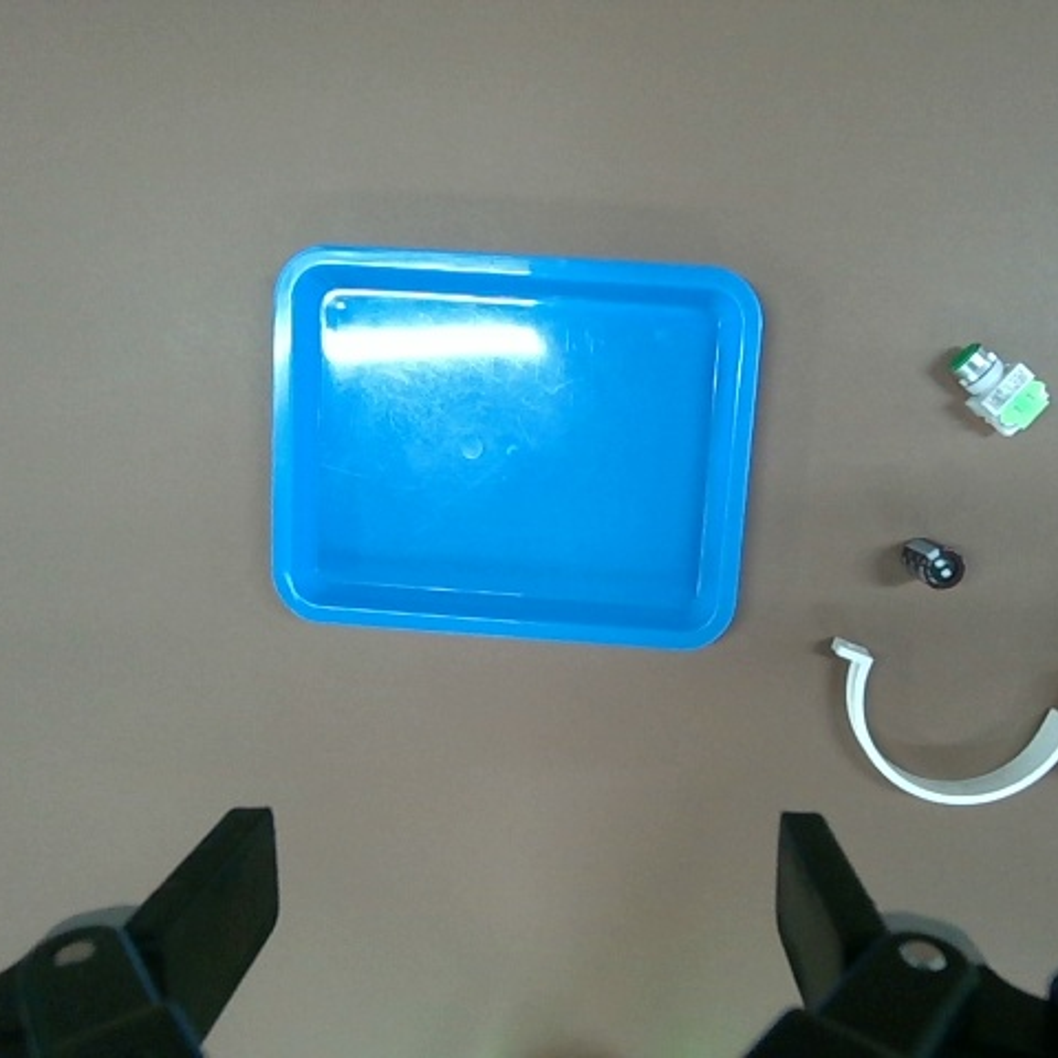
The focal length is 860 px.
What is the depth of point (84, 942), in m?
0.11
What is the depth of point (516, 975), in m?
0.68
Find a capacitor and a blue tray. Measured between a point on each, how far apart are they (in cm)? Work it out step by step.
Capacitor: at (933, 563), depth ≈ 57.6 cm
Blue tray: at (512, 435), depth ≈ 61.5 cm
Difference across the image ≈ 30.2 cm
Depth difference = 61.5 − 57.6 = 3.9 cm
Distance = √(difference across the image² + depth difference²) = √(30.2² + 3.9²) = 30.5 cm
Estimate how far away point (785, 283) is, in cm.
59.1
